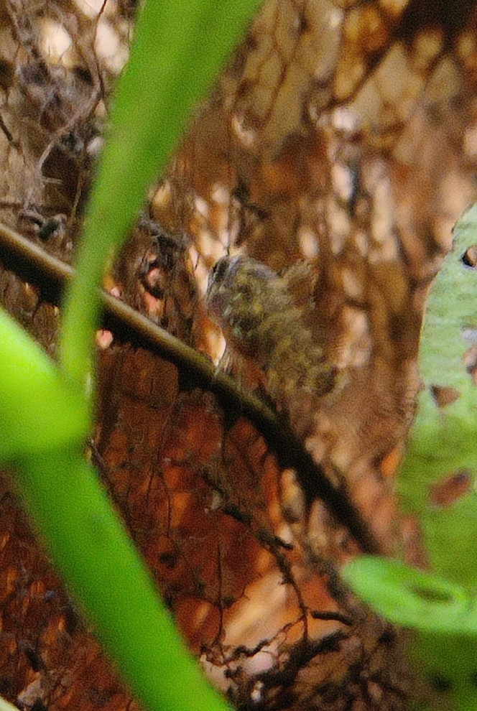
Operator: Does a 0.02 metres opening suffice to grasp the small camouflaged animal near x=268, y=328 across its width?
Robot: Yes
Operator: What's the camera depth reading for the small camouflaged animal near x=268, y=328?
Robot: The small camouflaged animal near x=268, y=328 sits about 0.104 metres away.
